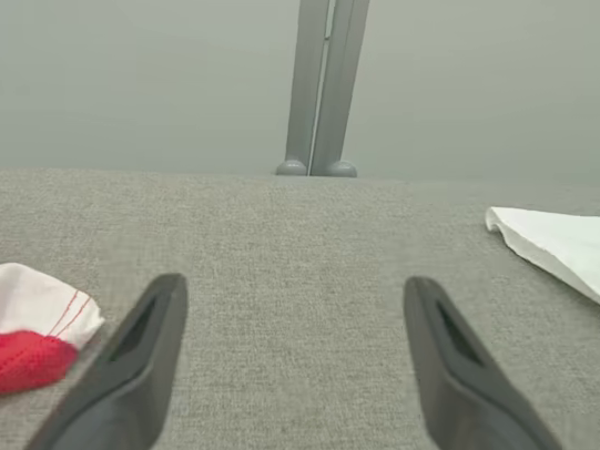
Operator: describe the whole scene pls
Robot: The camera looks out over a grey, textured surface with two blurry dark gripper fingers in the foreground. A red and white cloth item pokes in from the left edge and a white sheet-like piece lies at the right edge. Behind the surface are two grey metal posts side by side against a plain pale backdrop.
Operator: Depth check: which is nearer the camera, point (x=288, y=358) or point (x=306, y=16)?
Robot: Point (x=288, y=358).
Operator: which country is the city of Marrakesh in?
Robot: Marrakesh is in Morocco.
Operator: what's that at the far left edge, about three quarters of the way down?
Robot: It's a red and white item that looks like cloth.
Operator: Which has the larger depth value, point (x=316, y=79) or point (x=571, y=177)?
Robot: Point (x=571, y=177).
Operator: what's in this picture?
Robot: A gripper's view of a grey fabric-like surface with a red and white cloth item on the left, a white piece of material on the right, and grey posts at the back.
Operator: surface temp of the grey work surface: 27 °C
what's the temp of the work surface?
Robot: 27 °C
